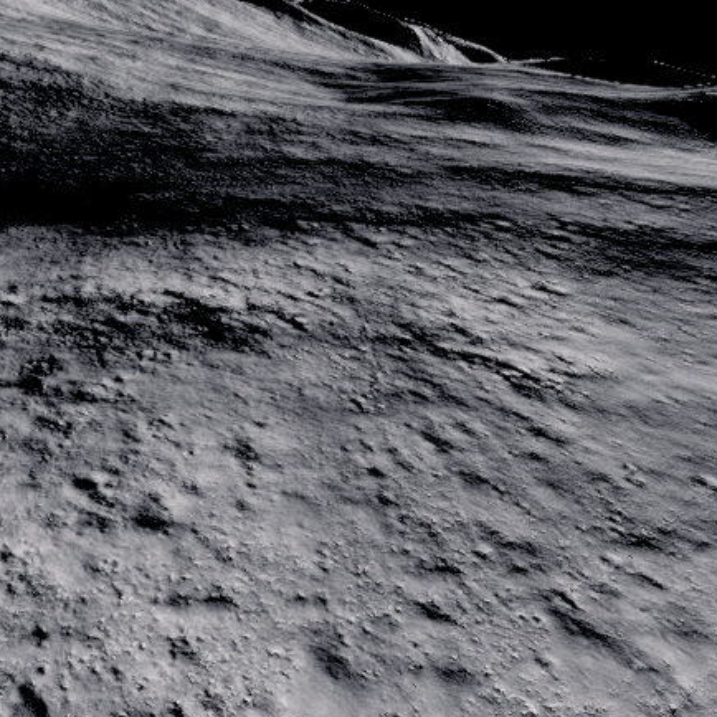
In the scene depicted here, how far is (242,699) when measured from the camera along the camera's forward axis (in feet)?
23.0

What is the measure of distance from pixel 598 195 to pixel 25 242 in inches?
1616

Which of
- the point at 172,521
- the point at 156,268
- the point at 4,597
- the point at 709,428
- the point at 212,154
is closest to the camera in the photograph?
the point at 4,597

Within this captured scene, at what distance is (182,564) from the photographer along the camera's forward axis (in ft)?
30.9

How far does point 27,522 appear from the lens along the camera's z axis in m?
10.4

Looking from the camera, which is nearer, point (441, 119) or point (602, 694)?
point (602, 694)

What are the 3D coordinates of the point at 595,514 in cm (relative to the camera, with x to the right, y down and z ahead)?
(513, 341, 1115)

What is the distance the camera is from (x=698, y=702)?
726cm

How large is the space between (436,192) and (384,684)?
41100 mm

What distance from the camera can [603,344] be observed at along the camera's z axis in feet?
65.7

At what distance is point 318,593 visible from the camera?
29.1 ft

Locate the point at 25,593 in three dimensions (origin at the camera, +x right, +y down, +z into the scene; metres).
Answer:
(-5.75, 4.07, 8.66)

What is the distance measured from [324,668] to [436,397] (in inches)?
373

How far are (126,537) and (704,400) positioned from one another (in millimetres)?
16615

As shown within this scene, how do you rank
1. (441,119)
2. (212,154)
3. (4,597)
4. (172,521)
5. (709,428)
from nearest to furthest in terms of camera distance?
(4,597)
(172,521)
(709,428)
(212,154)
(441,119)

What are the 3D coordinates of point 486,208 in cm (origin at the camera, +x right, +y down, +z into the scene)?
(923, -1054, 3979)

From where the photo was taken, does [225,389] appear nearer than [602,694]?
No

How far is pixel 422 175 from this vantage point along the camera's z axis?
1930 inches

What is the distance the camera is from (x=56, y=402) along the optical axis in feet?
50.4

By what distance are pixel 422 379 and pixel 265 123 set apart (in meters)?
61.0

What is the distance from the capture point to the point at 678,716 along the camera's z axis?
7.06 m

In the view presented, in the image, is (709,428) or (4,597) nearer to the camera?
(4,597)

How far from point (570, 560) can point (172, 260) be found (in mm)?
26442
